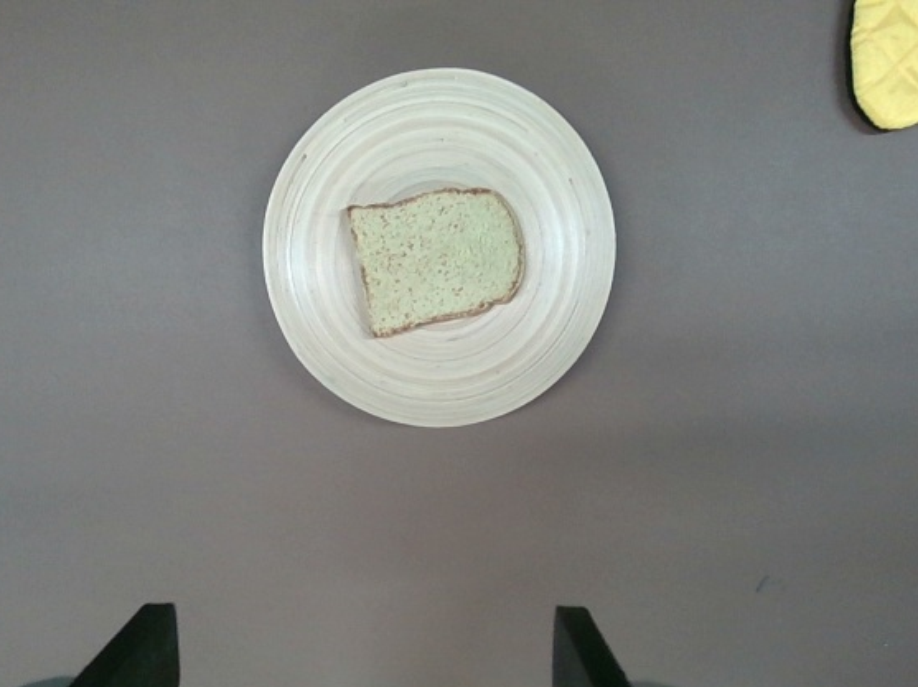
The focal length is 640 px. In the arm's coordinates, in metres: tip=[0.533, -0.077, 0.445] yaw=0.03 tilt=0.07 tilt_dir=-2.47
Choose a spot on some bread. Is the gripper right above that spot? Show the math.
Bread: at (442, 251)
Spot straight below the gripper: (421, 409)
Gap right in the image ≈ 0.020 m
Gap up in the image ≈ 0.140 m
Image right, in the arm's axes = (cos(yaw), sin(yaw)) = (cos(0.03), sin(0.03)) = (1.000, 0.030)
Image up, in the arm's axes = (-sin(yaw), cos(yaw)) = (-0.030, 1.000)
Move = gap right × image right + gap up × image up = 0.020 × (1.000, 0.030) + 0.140 × (-0.030, 1.000) = (0.016, 0.141) m
New position = tip + move = (0.533, -0.077) + (0.016, 0.141) = (0.549, 0.064) m
Distance to move = √(0.016² + 0.141²) = 0.142 m
Lined up (within 0.02 m)? 0.142 ≥ 0.02, so no
